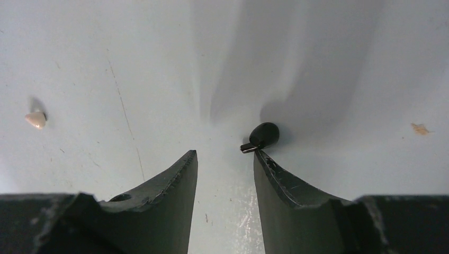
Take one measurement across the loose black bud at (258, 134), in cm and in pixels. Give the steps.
Real size ≈ 1.4 cm
Endpoints: (256, 126), (262, 148)
Apparent size = √((262 - 256)² + (148 - 126)²) = 23 px
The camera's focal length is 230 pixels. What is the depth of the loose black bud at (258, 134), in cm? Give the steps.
Depth = focal length · real size / apparent size = 230 · 1.4 / 23 = 14.0 cm
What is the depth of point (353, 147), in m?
0.126
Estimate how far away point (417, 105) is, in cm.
10.6
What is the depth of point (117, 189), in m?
0.246
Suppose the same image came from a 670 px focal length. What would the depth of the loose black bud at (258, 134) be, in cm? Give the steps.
Depth = focal length · real size / apparent size = 670 · 1.4 / 23 = 40.8 cm
